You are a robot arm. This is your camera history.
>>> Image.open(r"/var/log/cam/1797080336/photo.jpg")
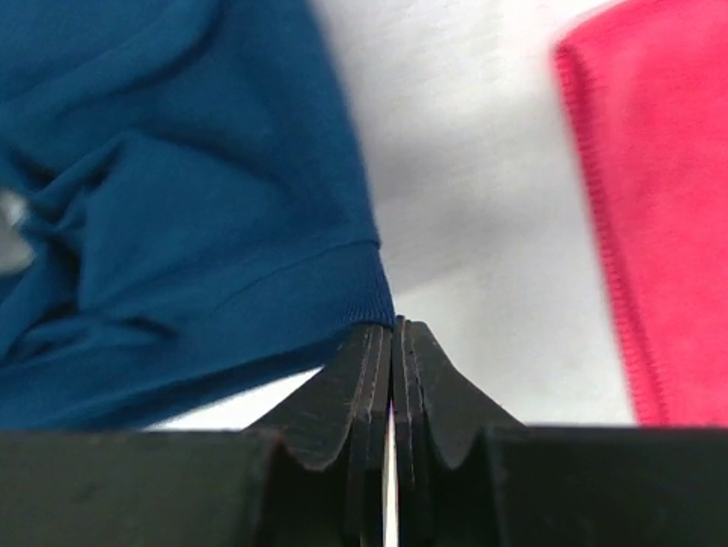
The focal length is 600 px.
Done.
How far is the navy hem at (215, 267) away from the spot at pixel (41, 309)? 2.4 inches.
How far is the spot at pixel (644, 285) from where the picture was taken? 9.4 inches.
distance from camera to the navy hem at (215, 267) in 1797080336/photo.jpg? 8.1 inches.
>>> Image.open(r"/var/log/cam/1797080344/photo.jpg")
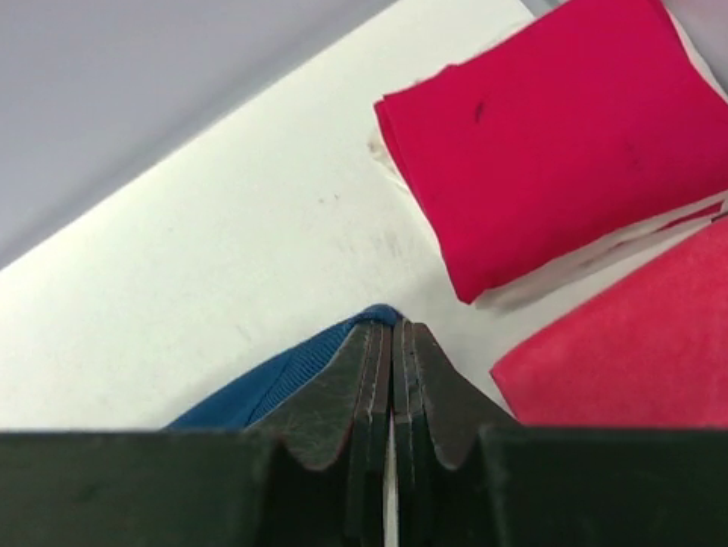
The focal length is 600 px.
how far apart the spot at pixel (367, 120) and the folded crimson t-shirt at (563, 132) 8.6 inches.
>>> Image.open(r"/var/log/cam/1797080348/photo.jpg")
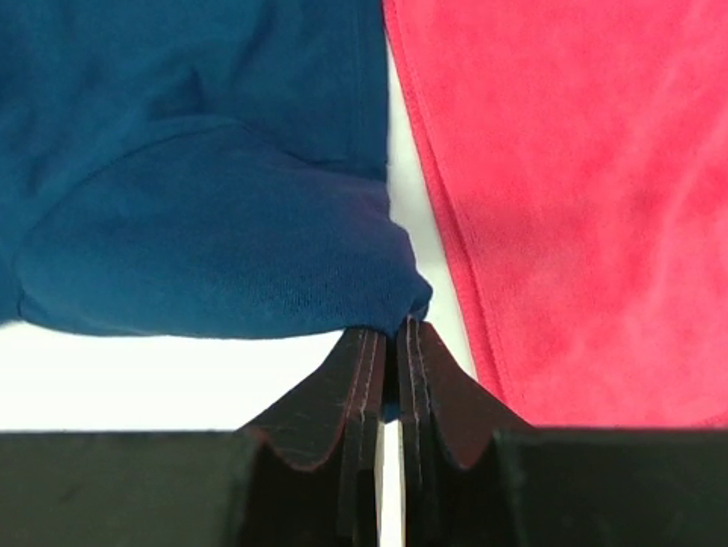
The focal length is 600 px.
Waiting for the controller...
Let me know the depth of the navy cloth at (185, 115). 11.1 inches.
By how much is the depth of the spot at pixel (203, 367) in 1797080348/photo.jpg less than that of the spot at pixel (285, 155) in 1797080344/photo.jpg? 12.4 inches.
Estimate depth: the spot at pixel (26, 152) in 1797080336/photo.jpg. 7.7 inches.
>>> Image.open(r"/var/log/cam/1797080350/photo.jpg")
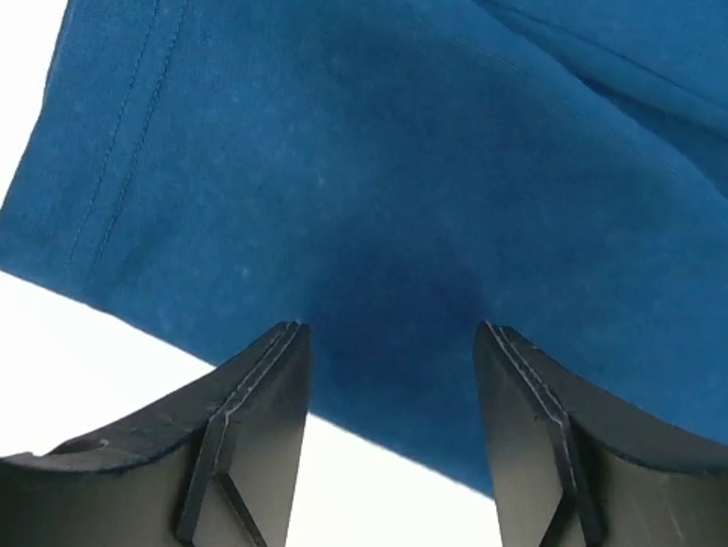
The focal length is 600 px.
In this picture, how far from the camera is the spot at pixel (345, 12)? 5.0 inches.
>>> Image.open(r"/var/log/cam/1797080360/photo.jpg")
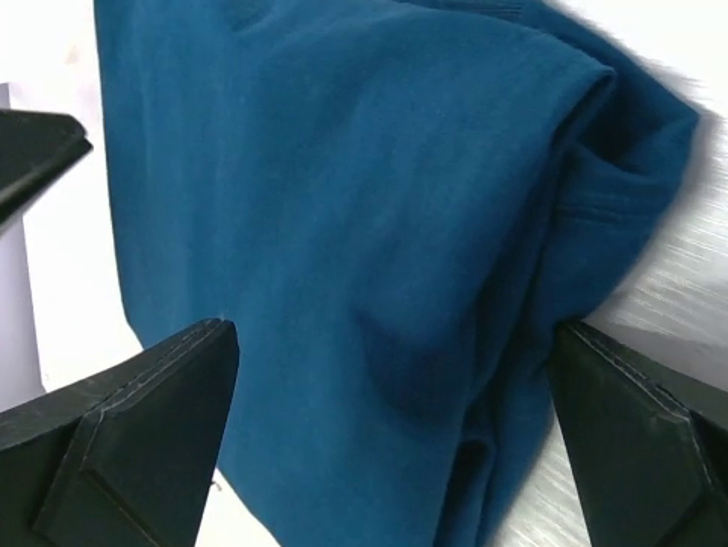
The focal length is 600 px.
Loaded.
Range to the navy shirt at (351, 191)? 6.0 inches.
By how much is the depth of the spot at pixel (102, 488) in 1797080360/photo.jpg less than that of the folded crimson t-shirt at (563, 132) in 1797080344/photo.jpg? 14.4 inches.
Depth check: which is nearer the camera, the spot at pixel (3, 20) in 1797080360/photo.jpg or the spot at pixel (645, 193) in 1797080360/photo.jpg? The spot at pixel (645, 193) in 1797080360/photo.jpg.
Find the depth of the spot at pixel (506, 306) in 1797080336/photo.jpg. 9.6 inches.
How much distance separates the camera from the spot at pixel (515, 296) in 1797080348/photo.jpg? 12.0 inches.
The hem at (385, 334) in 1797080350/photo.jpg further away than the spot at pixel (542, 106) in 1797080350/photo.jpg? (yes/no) Yes.
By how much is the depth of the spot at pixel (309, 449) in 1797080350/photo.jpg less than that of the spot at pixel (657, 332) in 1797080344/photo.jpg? 10.2 inches.
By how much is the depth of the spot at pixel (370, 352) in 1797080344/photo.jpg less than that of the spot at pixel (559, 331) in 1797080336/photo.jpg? 5.2 inches.
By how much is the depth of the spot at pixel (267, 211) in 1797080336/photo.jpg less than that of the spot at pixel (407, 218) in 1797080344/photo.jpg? 13.6 inches.
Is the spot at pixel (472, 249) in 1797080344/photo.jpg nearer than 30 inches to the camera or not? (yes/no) Yes.
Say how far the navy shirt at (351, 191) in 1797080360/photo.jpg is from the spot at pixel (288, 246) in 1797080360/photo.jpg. 1.4 inches.
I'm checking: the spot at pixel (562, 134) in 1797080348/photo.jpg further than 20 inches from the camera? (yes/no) No.
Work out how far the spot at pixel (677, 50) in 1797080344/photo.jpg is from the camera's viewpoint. 17.3 inches.
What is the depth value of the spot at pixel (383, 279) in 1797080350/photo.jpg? 5.9 inches.
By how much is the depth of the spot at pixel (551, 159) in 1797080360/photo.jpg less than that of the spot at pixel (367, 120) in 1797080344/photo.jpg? 19.1 inches.
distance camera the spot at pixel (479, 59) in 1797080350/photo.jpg 5.0 inches.
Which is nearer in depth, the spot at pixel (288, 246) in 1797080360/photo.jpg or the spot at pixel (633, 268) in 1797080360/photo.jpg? The spot at pixel (633, 268) in 1797080360/photo.jpg.
